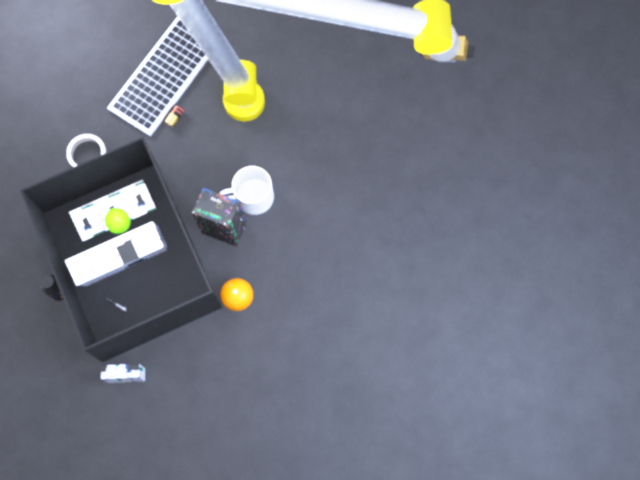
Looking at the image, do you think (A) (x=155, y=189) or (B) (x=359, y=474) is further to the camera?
(A) (x=155, y=189)

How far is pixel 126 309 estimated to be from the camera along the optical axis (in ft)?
7.538

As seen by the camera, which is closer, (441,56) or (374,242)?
(441,56)

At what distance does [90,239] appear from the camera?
2.350 meters

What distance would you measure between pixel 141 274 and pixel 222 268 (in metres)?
0.191

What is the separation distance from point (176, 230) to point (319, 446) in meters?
0.610

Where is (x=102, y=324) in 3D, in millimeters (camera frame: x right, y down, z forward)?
(-506, 197, 2294)

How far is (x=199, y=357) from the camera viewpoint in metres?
2.271

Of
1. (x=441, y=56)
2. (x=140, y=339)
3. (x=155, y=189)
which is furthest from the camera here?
(x=155, y=189)

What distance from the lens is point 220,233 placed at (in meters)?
2.272

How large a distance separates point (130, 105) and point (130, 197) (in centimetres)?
27.0

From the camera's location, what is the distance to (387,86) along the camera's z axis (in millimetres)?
2444

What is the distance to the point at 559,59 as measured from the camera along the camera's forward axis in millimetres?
2454

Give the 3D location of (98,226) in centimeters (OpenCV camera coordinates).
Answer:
(-51.4, -3.1, 228.9)

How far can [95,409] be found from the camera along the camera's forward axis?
224.4 centimetres

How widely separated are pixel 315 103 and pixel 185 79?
0.328 metres

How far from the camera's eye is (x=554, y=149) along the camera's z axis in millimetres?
2390
